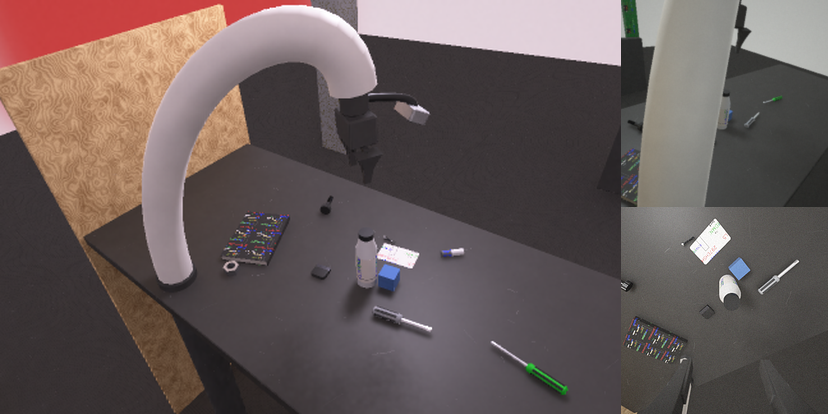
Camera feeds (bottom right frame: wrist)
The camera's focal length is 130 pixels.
The camera sees the book at <654, 340> at a depth of 41.5 cm.
As far as I can tell, the plug at <707, 312> is 38.1 cm from the camera.
The card at <710, 242> appears at a camera distance of 31.0 cm.
Depth-wise, of the bottle at <729, 292> and the block at <739, 268>, the nearer is the bottle.
The screwdriver at <775, 279> lies at roughly 33.8 cm from the camera.
